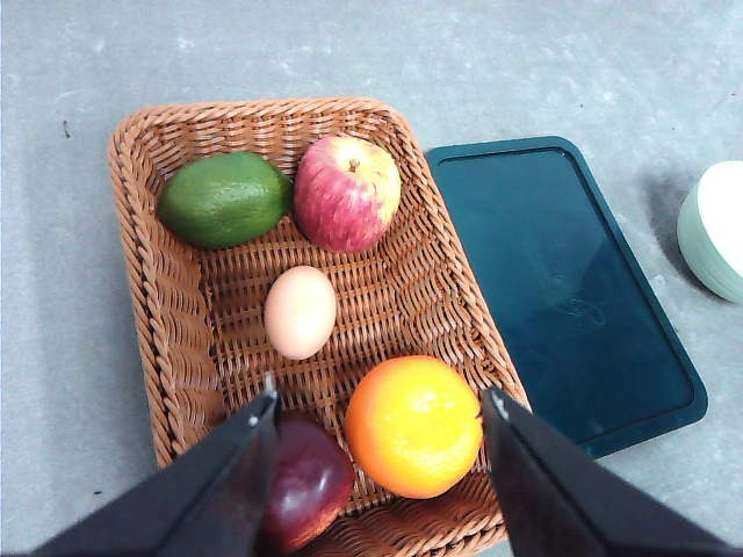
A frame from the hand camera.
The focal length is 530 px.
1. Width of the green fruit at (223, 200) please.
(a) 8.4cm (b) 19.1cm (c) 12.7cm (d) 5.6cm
d
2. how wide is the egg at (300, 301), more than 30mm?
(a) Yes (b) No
a
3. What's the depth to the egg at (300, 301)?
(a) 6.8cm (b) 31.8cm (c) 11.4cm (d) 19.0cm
b
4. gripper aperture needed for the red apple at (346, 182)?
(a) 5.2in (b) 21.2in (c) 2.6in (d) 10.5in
c
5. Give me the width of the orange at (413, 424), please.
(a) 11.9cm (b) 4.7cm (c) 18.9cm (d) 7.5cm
d
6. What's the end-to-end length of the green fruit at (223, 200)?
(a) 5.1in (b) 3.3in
b
